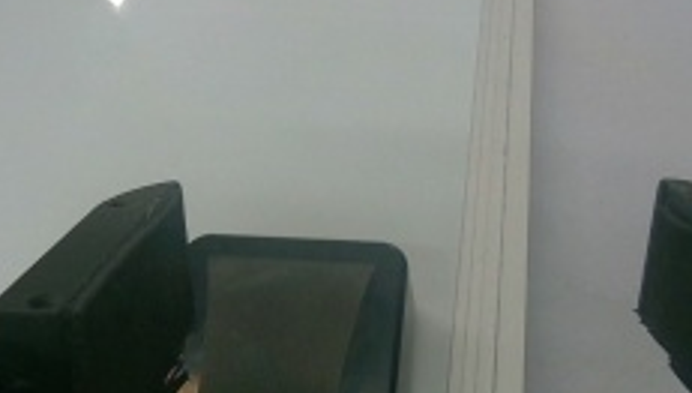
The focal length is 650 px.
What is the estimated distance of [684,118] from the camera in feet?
0.643

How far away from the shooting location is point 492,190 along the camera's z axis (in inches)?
7.08

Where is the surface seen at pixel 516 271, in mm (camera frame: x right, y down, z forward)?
(43, 19, 162)

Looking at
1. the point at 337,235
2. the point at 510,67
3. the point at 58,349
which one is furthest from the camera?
the point at 510,67

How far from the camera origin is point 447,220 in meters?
0.179

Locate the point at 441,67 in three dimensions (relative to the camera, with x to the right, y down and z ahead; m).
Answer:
(0.031, -0.042, 0.213)

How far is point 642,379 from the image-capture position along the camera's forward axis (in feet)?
0.499

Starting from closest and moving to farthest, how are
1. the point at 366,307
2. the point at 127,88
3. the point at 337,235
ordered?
the point at 366,307
the point at 337,235
the point at 127,88

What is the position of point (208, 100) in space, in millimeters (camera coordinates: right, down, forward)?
(-45, -31, 219)

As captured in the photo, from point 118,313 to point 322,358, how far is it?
0.061 meters

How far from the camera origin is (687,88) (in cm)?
20.3

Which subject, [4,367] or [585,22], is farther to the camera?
[585,22]

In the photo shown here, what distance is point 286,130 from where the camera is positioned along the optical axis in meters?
0.206

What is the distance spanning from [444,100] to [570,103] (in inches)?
1.58

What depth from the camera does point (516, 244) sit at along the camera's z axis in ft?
0.547

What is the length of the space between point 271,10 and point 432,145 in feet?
0.290

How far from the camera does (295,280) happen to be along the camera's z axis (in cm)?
14.3

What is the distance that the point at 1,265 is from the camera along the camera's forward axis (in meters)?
0.190

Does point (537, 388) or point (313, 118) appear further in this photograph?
point (313, 118)

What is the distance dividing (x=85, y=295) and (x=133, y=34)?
0.193m

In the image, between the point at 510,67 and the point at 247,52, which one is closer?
the point at 510,67

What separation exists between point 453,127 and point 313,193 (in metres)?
0.047
